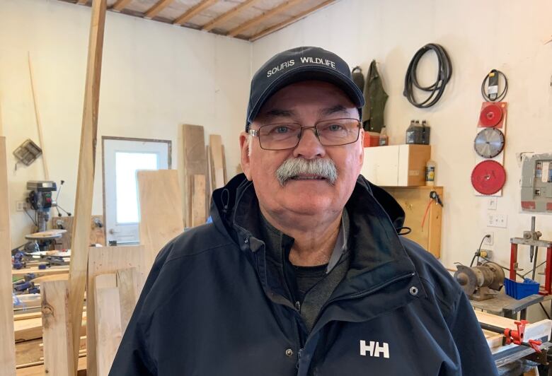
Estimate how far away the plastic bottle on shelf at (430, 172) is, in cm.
369.5
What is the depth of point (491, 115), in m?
3.28
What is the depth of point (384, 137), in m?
4.05
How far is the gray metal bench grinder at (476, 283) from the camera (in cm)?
261.3
